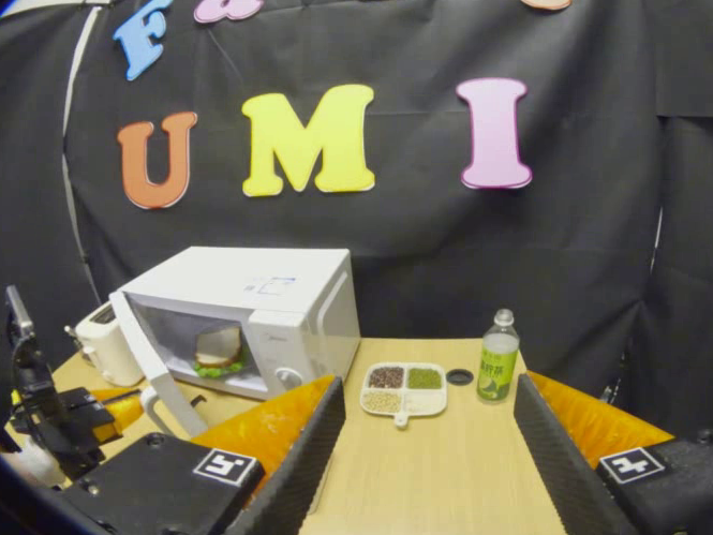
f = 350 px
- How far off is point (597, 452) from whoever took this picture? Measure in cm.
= 7.0
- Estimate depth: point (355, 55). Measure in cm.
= 71.3
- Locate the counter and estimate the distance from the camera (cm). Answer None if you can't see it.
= (424, 498), 38.1 centimetres
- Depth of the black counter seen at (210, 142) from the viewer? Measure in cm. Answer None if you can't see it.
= None
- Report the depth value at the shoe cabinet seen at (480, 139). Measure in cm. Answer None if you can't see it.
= None
